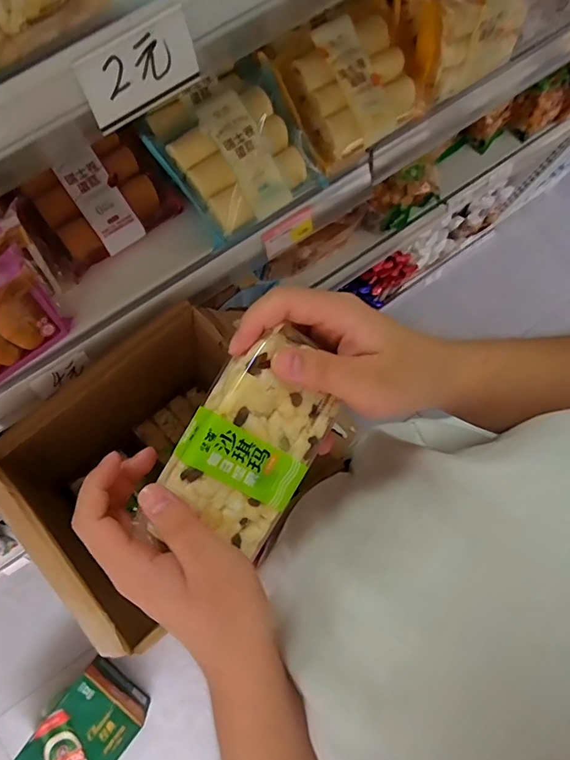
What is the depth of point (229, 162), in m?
0.50
